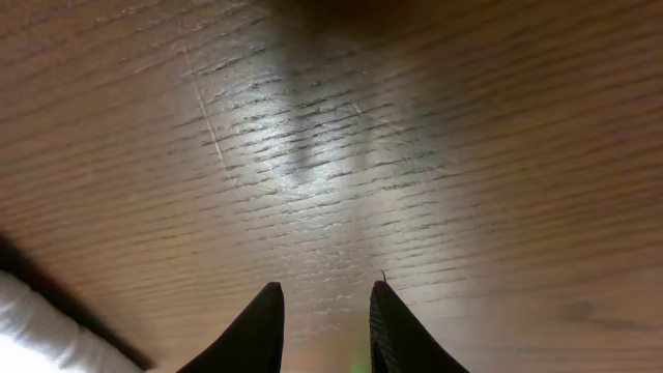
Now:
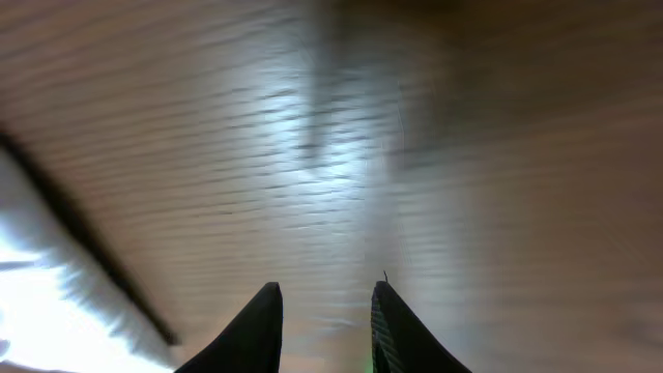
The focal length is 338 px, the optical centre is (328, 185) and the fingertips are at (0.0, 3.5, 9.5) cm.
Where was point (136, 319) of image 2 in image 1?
[92, 347]
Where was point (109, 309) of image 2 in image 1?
[56, 339]
